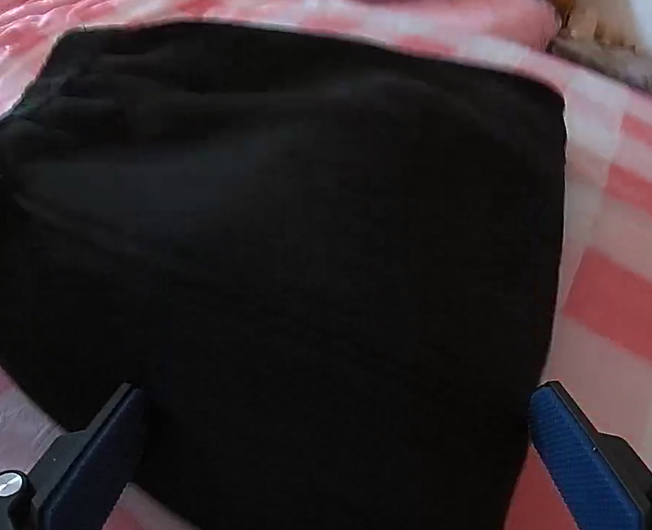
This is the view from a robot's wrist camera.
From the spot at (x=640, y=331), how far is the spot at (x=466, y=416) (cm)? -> 12.8 centimetres.
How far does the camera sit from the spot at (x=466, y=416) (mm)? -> 111 millimetres.
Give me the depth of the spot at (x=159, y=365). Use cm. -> 11.8 centimetres.
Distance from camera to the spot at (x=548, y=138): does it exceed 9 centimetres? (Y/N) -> Y.
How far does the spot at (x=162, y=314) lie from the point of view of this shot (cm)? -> 12.1 centimetres.
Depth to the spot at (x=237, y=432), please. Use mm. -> 111 millimetres.
